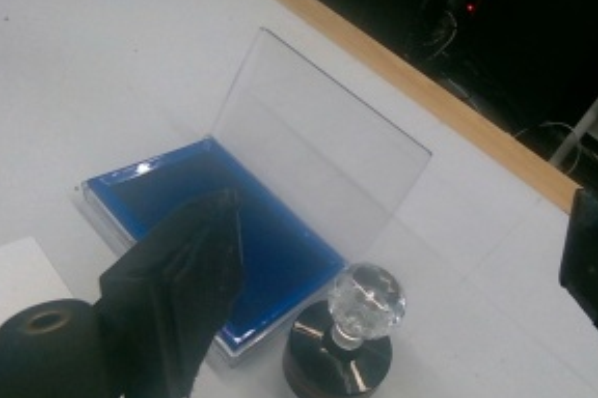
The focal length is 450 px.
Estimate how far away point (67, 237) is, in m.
0.24
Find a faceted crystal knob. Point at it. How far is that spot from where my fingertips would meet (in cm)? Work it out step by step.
Where the fingertips would meet: at (402, 229), depth ≈ 11.2 cm
Faceted crystal knob: at (366, 297), depth ≈ 18.7 cm
Forward = object depth - fingertip depth = 18.7 - 11.2 = 7.5 cm
Right of the fingertips ≈ -0.9 cm
Down from the fingertips ≈ 3.3 cm
Distance = √(forward² + right² + down²) = √(7.5² + (-0.9)² + 3.3²) = 8.2 cm
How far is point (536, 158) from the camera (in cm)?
49.9
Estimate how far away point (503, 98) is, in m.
1.88
